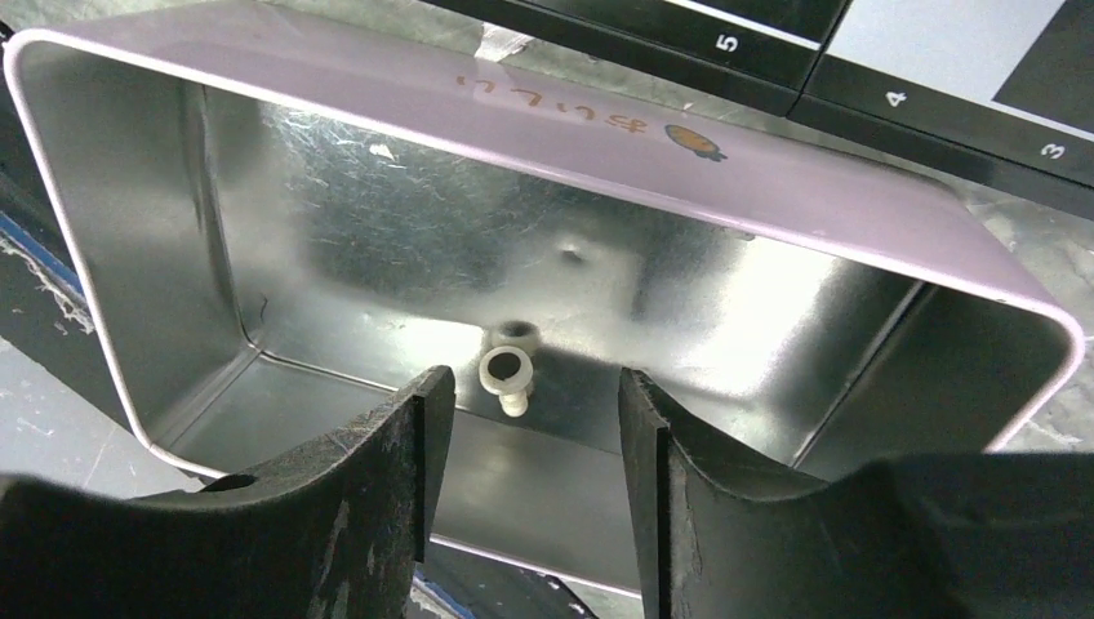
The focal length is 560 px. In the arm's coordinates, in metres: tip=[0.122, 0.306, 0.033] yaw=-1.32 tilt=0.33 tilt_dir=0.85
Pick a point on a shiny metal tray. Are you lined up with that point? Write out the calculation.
Shiny metal tray: pixel (351, 200)
Where the gripper would land: (552, 328)
Error right in the image ≈ -0.056 m
Error up in the image ≈ 0.037 m
Image right, in the arm's axes = (cos(yaw), sin(yaw)) = (cos(-1.32), sin(-1.32)) = (0.248, -0.969)
Image up, in the arm's axes = (-sin(yaw), cos(yaw)) = (0.969, 0.248)
Move = error right × image right + error up × image up = -0.056 × (0.248, -0.969) + 0.037 × (0.969, 0.248) = (0.022, 0.063) m
Target = tip + move = (0.122, 0.306) + (0.022, 0.063) = (0.144, 0.369) m
Length of the move = √(0.022² + 0.063²) = 0.067 m
Lined up (within 0.02 m)? 0.067 ≥ 0.02, so no
